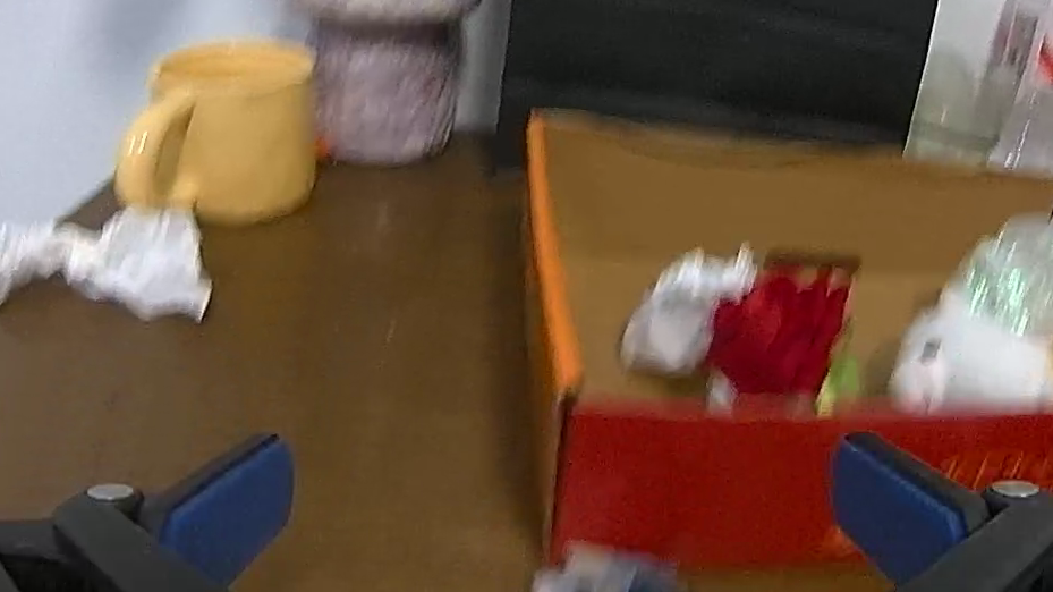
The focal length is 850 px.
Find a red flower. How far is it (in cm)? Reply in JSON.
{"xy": [772, 339], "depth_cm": 27.7}
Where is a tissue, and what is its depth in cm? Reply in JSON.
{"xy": [143, 262], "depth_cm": 35.4}
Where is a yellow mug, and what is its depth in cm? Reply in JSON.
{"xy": [224, 140], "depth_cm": 41.2}
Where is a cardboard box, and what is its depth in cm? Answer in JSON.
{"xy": [639, 472], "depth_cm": 22.0}
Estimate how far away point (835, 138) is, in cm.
50.2
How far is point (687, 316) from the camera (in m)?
0.313
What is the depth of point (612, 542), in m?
0.235
